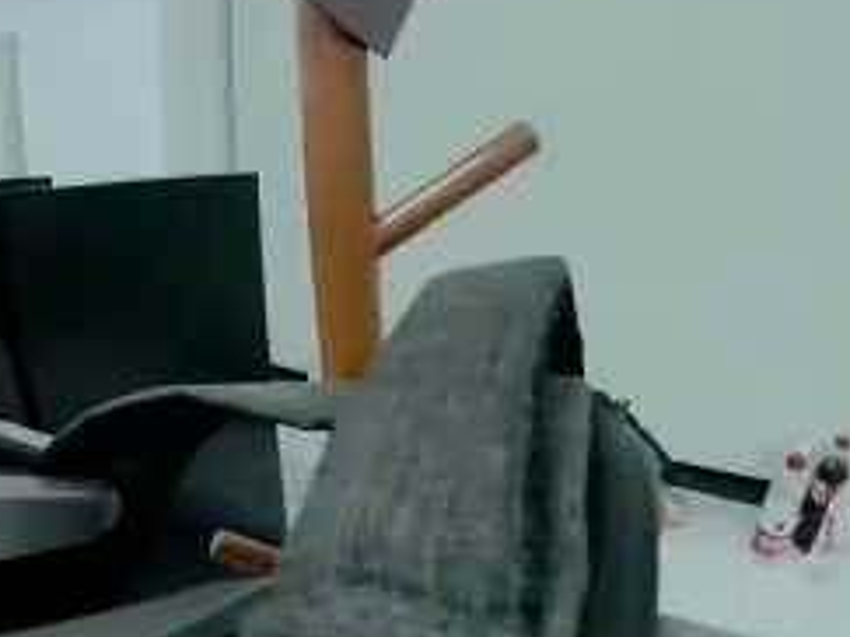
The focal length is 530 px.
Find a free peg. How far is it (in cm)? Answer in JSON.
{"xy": [459, 190], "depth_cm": 24.1}
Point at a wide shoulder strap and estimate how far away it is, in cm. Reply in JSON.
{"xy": [445, 498], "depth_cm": 7.6}
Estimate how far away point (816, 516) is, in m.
0.766
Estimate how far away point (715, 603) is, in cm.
78.1
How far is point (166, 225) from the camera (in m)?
0.571
